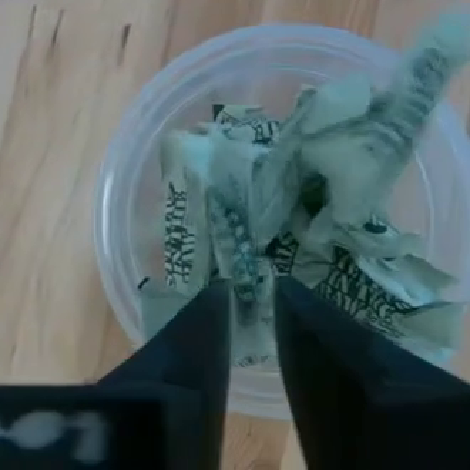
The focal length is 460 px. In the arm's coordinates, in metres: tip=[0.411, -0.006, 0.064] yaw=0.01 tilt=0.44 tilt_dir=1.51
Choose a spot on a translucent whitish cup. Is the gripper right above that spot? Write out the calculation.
Translucent whitish cup: pixel (249, 69)
Where the gripper would land: (251, 296)
Gap right in the image ≈ 0.002 m
Gap up in the image ≈ 0.064 m
Image right, in the arm's axes = (cos(yaw), sin(yaw)) = (cos(0.01), sin(0.01)) = (1.000, 0.010)
Image up, in the arm's axes = (-sin(yaw), cos(yaw)) = (-0.010, 1.000)
Move = gap right * image right + gap up * image up = 0.002 * (1.000, 0.010) + 0.064 * (-0.010, 1.000) = (0.001, 0.064) m
New position = tip + move = (0.411, -0.006) + (0.001, 0.064) = (0.412, 0.058) m
Distance to move = sqrt(0.001^2 + 0.064^2) = 0.064 m
Lined up (within 0.02 m)? 0.064 >= 0.02, so no
